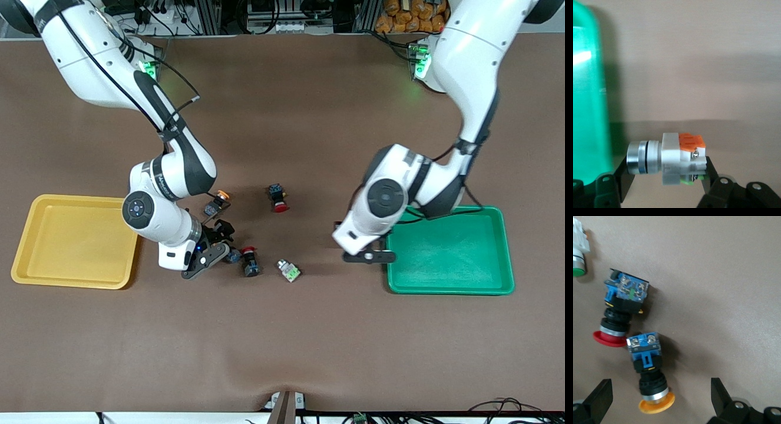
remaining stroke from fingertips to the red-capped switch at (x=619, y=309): 0.012 meters
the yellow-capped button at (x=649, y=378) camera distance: 0.164 meters
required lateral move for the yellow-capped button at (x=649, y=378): Left
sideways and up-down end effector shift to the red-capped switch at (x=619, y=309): Left: 0.042 meters, up: 0.070 meters
